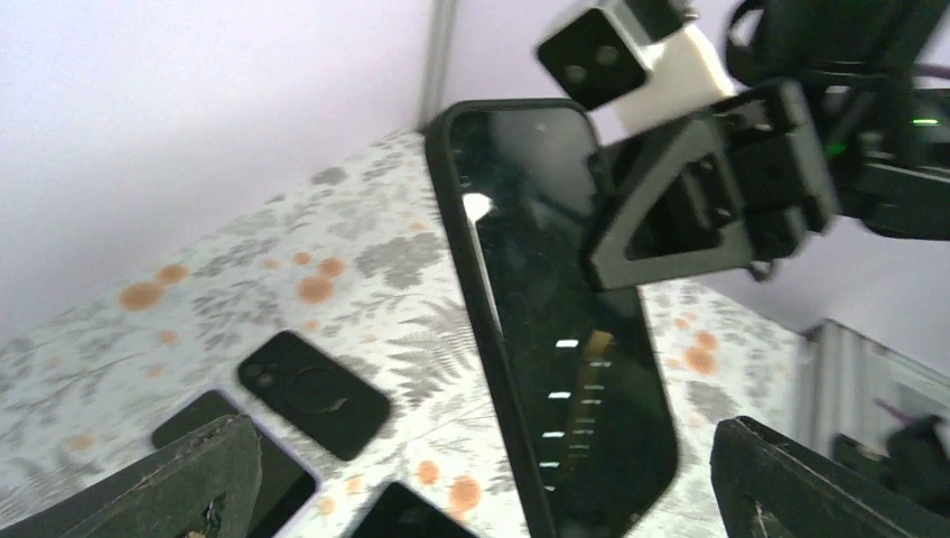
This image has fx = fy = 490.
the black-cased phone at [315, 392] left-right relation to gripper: Left.
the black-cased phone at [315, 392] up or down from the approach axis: Down.
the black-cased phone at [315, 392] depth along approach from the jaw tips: 30.3 centimeters.
